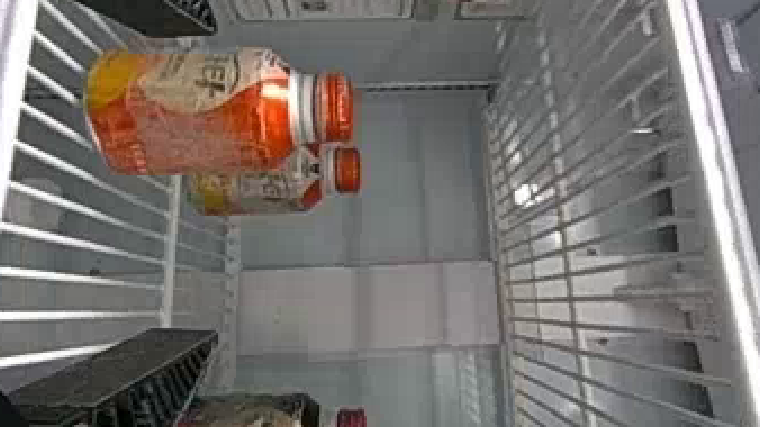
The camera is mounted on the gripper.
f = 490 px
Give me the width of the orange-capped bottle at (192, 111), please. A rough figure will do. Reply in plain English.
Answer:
That'd be about 6 centimeters.
